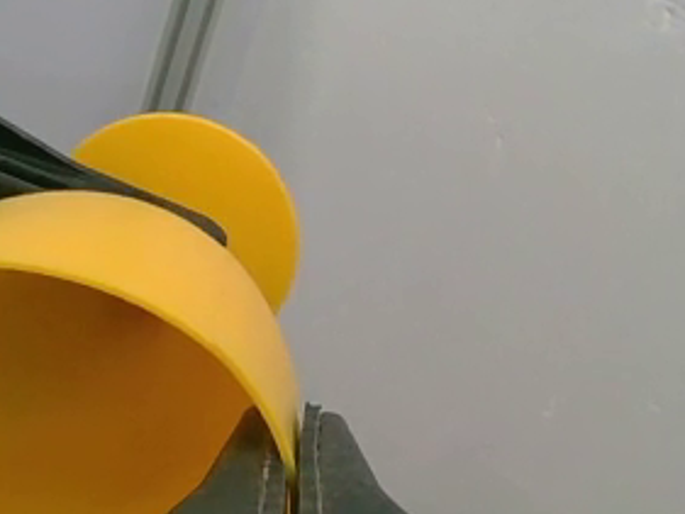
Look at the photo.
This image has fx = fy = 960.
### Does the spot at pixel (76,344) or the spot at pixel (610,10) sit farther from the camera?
the spot at pixel (610,10)

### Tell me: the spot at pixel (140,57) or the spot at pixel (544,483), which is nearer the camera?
the spot at pixel (544,483)

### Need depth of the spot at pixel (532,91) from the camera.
25.8 in

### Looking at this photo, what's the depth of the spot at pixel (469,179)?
27.1 in

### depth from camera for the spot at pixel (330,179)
30.0 in

